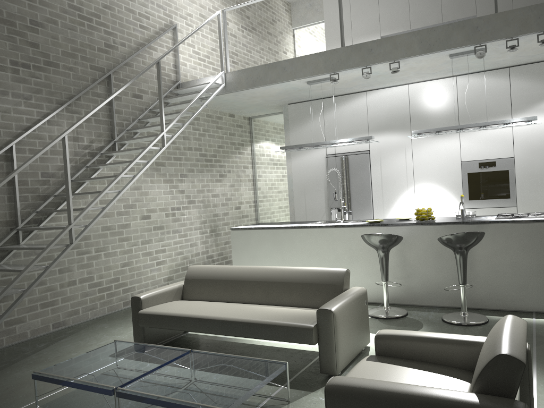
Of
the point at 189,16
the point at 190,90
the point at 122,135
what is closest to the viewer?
the point at 122,135

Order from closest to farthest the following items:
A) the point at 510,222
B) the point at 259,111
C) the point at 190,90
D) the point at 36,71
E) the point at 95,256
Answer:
1. the point at 510,222
2. the point at 36,71
3. the point at 95,256
4. the point at 190,90
5. the point at 259,111

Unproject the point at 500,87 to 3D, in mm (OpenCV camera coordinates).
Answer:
(3236, -1654, 6681)

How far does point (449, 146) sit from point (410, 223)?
2.16 meters

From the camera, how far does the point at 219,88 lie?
700cm

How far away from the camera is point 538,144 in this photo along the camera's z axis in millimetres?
6489

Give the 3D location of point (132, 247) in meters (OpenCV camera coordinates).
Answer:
(-1.94, 0.61, 6.56)

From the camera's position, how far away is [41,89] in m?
5.46

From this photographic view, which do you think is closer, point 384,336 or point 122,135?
point 384,336

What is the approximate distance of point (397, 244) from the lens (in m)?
5.17

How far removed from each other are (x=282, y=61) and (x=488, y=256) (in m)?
3.72

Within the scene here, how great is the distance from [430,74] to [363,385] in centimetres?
571

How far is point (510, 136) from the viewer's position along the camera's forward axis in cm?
665

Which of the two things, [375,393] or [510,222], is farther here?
[510,222]

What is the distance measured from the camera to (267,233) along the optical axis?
6.45 m

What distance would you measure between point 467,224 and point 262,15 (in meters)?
6.97

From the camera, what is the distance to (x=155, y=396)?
2800 mm

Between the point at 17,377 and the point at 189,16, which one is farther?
the point at 189,16

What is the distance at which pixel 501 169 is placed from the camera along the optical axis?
6.72 meters

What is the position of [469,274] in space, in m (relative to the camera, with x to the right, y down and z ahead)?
(2.19, 0.78, 5.22)

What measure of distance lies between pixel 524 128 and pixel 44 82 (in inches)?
247

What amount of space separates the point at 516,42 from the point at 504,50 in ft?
1.00

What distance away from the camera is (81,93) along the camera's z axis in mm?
5844
